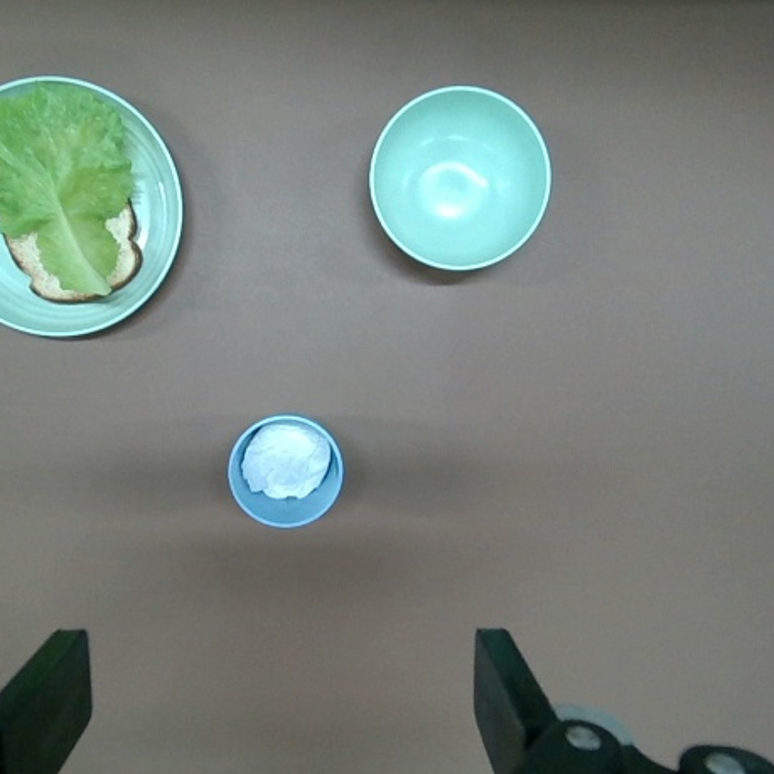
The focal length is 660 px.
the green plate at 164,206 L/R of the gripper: Left.
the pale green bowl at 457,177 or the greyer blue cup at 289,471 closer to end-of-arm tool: The greyer blue cup.
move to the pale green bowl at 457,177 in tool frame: 0.115 m right; 0.205 m up; 0.377 m forward.
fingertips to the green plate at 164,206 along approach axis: 0.377 m.
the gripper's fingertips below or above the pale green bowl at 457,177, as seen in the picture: Below.
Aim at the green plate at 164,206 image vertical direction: Up.
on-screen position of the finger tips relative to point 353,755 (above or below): Above.
